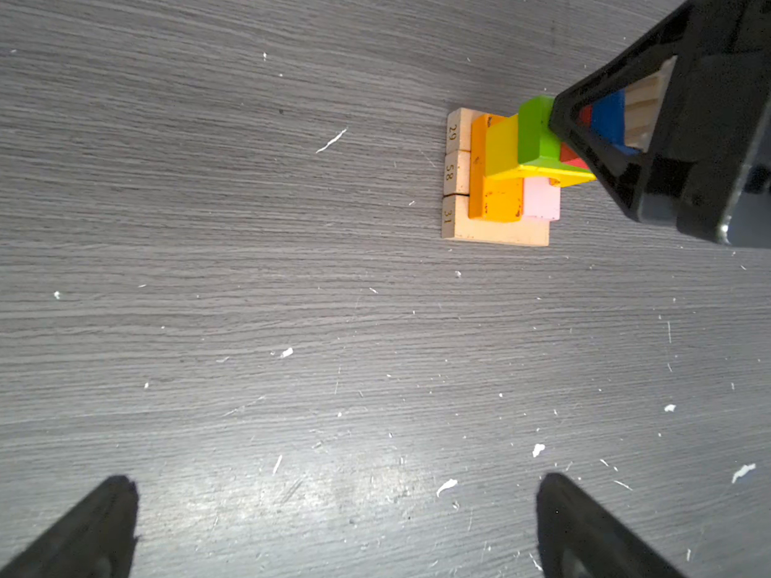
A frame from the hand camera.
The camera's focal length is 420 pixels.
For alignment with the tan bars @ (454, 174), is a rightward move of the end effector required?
Yes
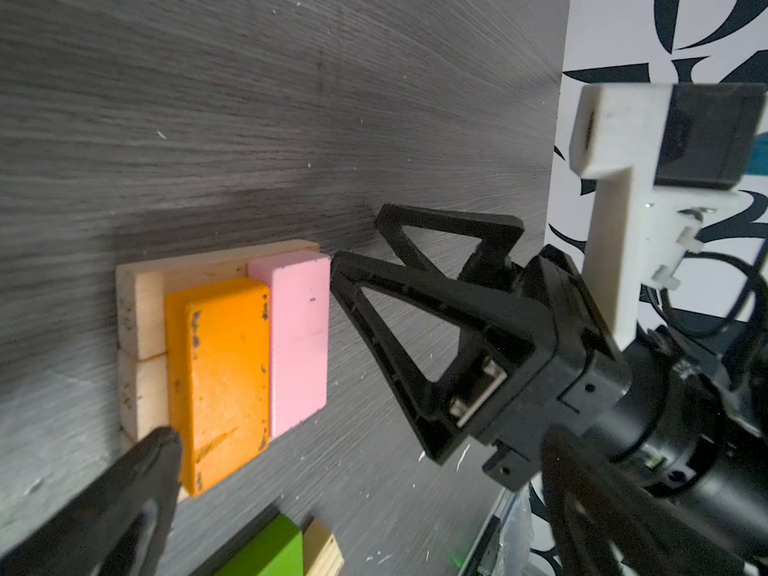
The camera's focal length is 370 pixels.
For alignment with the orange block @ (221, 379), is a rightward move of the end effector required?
No
